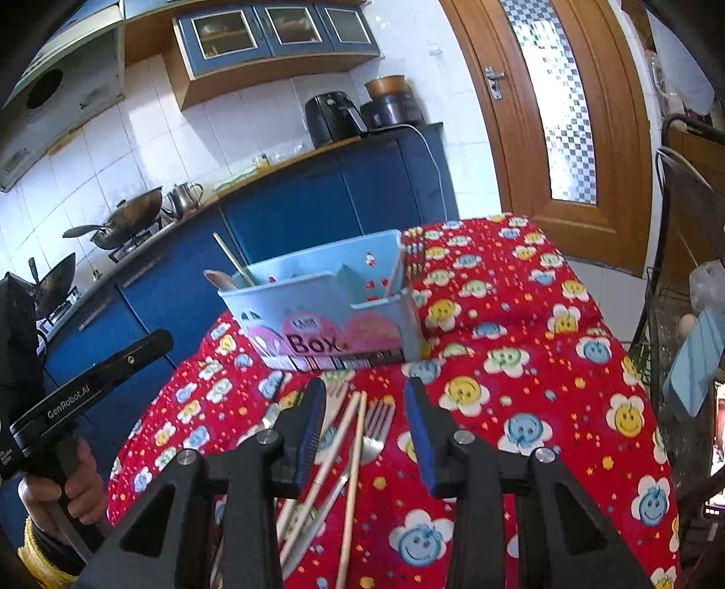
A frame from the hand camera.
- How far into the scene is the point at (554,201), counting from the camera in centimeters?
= 107.7
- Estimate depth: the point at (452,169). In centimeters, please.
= 138.8
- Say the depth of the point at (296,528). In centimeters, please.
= 14.9
